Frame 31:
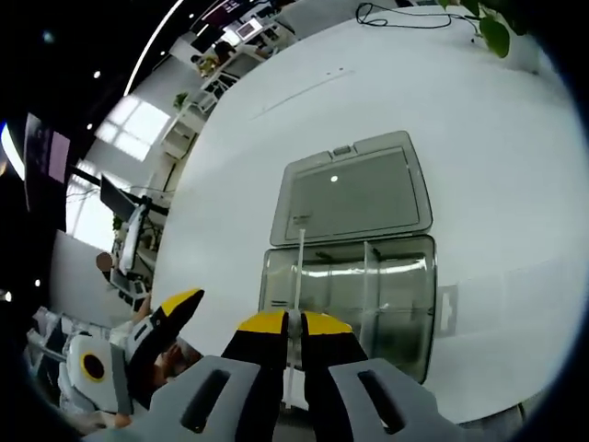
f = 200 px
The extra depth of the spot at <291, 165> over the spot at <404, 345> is 4.8 in.
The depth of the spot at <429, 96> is 7.4 in.
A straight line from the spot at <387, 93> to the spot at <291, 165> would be 8.0 in long.
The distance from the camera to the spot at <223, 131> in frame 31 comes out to 23.0 in.
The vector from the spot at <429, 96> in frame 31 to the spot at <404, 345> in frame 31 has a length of 12.6 in.
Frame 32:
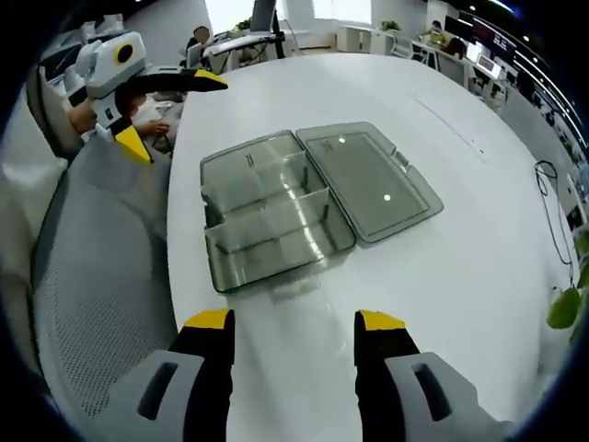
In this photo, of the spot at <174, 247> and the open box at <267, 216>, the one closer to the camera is the open box at <267, 216>.
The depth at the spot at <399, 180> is 7.7 in.
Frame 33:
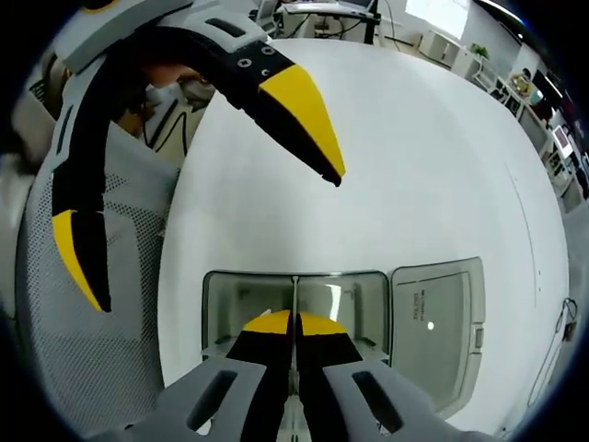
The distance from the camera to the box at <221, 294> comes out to 4.9 in.
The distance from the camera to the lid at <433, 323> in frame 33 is 4.3 in.
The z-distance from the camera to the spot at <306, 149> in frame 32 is 8.0 in.
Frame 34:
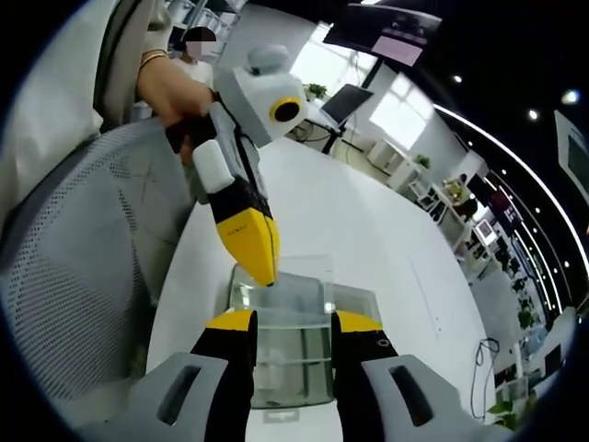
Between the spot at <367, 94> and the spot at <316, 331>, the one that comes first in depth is the spot at <316, 331>.
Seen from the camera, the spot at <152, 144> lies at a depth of 7.0 in.
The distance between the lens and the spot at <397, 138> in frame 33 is 8.2 in.
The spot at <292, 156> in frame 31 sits 12.1 in from the camera.
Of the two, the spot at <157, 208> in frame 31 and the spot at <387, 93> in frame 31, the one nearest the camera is the spot at <387, 93> in frame 31.
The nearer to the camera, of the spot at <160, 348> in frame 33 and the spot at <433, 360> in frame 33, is the spot at <433, 360> in frame 33.
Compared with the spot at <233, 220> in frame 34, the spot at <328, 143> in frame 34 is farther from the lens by 34.4 in.
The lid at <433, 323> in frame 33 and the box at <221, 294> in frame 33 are 6.5 in apart.
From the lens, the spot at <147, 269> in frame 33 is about 6.9 in away.
